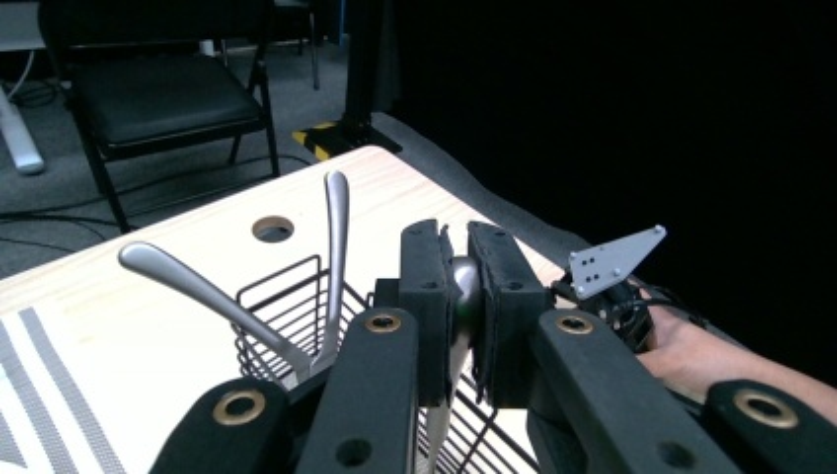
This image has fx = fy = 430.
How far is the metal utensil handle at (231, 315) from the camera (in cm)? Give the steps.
Actual span ≈ 12.9 cm
Edge pixels: (125, 247), (308, 364)
Span in pixels = √((308 - 125)² + (364 - 247)²) = 217 px
Distance = focal length × actual span / span in pixels = 430 × 12.9 / 217 = 25.6 cm
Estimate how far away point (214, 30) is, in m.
0.969
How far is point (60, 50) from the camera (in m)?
0.827
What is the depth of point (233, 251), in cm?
48.4
